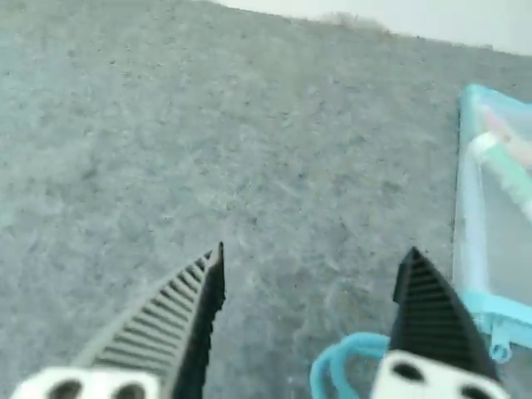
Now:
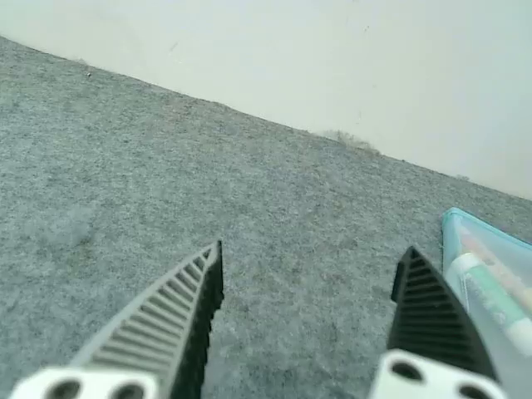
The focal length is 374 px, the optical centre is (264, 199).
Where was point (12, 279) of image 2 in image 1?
[27, 221]
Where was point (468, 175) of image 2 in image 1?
[491, 43]
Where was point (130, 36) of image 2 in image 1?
out of view
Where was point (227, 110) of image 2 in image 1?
[214, 8]
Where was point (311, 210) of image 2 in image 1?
[315, 110]
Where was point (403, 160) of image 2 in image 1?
[417, 37]
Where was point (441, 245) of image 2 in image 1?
[458, 128]
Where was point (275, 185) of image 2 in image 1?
[275, 88]
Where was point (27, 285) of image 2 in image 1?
[43, 225]
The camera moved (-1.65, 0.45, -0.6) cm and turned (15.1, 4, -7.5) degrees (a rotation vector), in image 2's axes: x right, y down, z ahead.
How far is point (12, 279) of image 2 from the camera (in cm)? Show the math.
Match in image 1: (27, 221)
Lens distortion: small
With the camera's turn undone = (27, 221) rotated by (-15.1, -4, 7.5) degrees = (-30, 291)
Shift in x = -30 - 12 = -42 px
Pixels from centre = -30 - 264 = -294 px
Depth = (focal length × move right - pixels from centre × move ahead) / shift = (374 × (-1.65) - (-294) × (-0.6)) / (-42) = (-617.1 - 176.4) / (-42) = -793.5 / (-42) = 18.9 cm
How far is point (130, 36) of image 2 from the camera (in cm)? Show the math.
Match in image 1: out of view, so can't triangulate
Depth ≈ 37.1 cm
